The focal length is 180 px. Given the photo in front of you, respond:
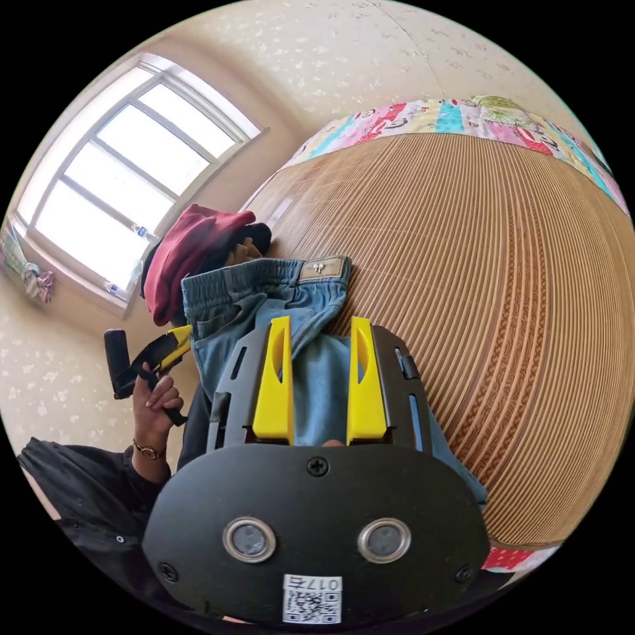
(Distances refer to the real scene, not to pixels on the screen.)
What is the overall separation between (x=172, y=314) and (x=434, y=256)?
494 mm

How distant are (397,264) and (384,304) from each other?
0.065m

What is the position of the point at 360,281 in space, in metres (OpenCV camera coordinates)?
(0.062, -0.061, 0.265)

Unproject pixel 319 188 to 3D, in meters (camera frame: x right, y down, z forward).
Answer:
(0.002, -0.407, 0.477)

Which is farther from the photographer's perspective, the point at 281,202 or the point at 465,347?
the point at 281,202

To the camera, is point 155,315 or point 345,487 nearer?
point 345,487

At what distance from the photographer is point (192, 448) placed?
0.306 meters

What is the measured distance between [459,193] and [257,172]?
1557 mm

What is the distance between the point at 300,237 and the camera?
40.8 centimetres

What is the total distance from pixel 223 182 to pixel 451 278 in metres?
1.624

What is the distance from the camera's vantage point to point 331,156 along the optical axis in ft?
1.875

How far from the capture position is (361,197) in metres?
0.348

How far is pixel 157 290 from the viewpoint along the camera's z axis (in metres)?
0.286

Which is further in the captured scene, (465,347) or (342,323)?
(342,323)

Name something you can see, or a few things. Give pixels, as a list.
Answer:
- bamboo mat (496,264)
- window (119,172)

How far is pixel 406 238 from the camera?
249 millimetres

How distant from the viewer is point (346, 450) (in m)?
0.048

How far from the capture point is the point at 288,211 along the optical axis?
51.9cm
